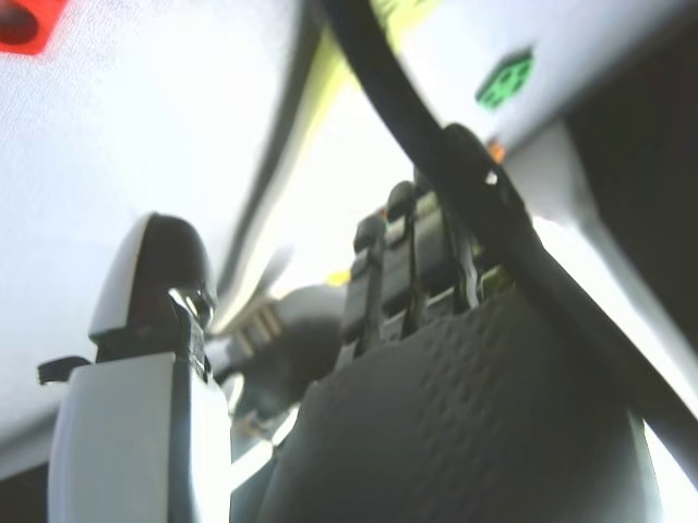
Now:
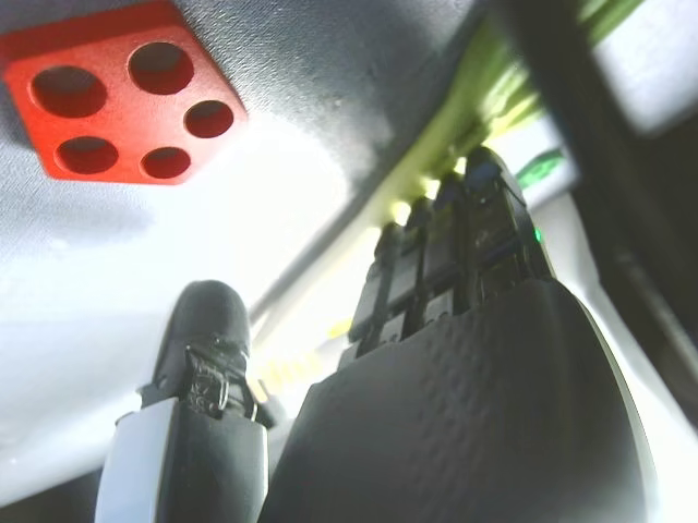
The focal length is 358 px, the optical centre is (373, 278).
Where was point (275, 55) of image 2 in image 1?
out of view
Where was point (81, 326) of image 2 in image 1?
[18, 252]
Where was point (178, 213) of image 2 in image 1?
[69, 107]
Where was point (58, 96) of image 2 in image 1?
out of view
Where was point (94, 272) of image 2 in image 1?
[4, 184]
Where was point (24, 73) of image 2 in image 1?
out of view
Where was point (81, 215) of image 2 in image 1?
out of view
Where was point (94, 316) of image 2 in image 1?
[27, 240]
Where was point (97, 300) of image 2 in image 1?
[23, 219]
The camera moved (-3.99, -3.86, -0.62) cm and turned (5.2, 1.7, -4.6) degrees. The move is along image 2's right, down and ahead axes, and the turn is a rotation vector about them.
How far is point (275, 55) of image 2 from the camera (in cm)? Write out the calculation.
Same point in image 1: out of view, so can't triangulate
Depth ~ 11.1 cm
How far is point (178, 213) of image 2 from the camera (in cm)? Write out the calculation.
Same point in image 1: (69, 107)
Lens distortion: small
Corrected for the turn = (69, 107) rotated by (-5.2, -1.7, 4.6) degrees = (77, 118)
Shift in x = 77 - 178 = -101 px
Pixels from centre = 77 - 373 = -296 px
Depth = (focal length * move right - pixels from centre * move ahead) / shift = (358 * (-3.99) - (-296) * (-0.62)) / (-101) = (-1428.42 - 183.52) / (-101) = -1611.94 / (-101) = 16.0 cm
